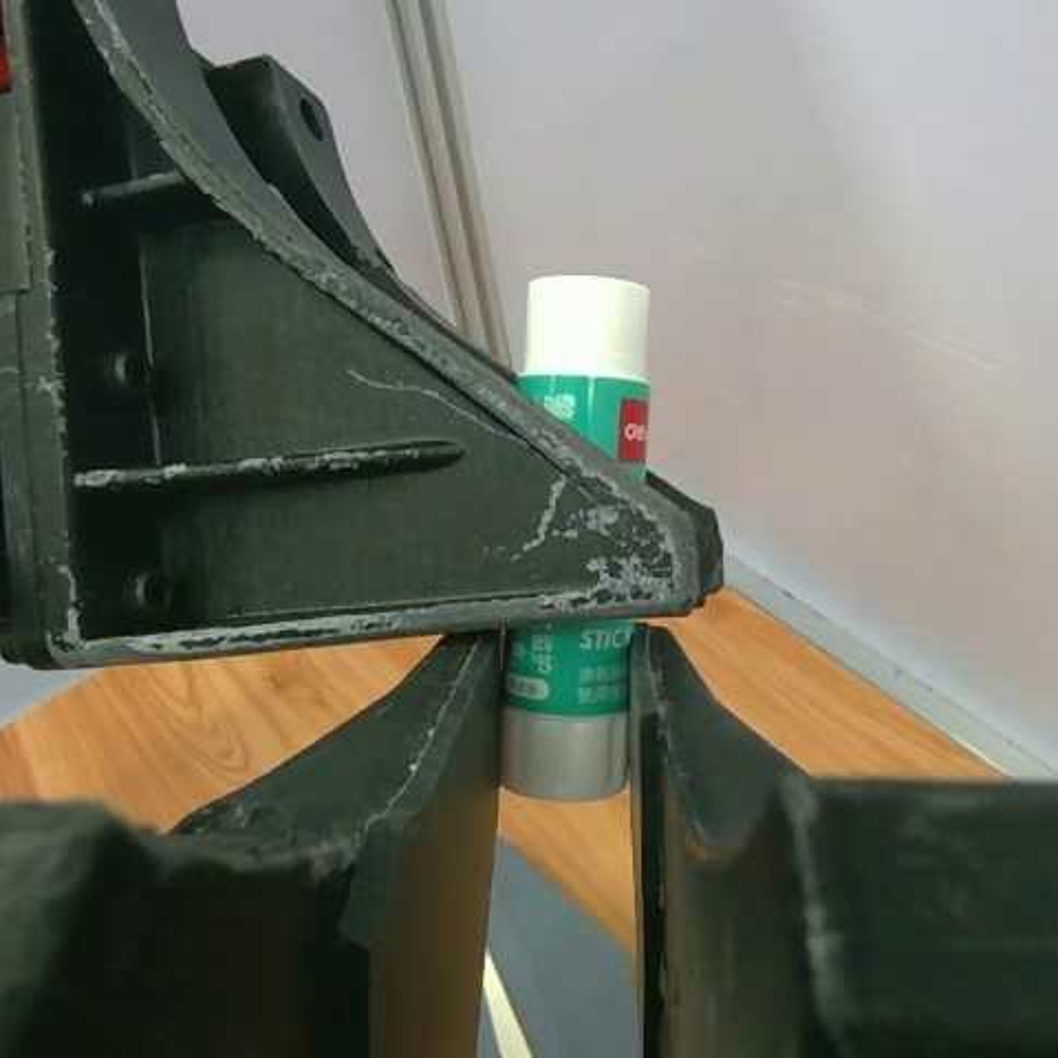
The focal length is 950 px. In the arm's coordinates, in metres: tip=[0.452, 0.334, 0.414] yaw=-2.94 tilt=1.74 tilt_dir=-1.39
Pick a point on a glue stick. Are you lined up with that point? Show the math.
Glue stick: pixel (585, 309)
Where the gripper would land if lowered straight down: (567, 637)
Offset right in the image ≈ 0.007 m
Offset up in the image ≈ 0.015 m
Image right, in the arm's axes = (cos(yaw), sin(yaw)) = (cos(-2.94), sin(-2.94)) = (-0.980, -0.200)
Image up, in the arm's axes = (-sin(yaw), cos(yaw)) = (0.200, -0.980)
Move = offset right · image right + offset up · image up = 0.007 · (-0.980, -0.200) + 0.015 · (0.200, -0.980) = (-0.004, -0.016) m
Target = tip + move = (0.452, 0.334) + (-0.004, -0.016) = (0.448, 0.318) m
Length of the move = √((-0.004)² + (-0.016)²) = 0.016 m
Lined up (within 0.02 m)? 0.016 < 0.02, so yes
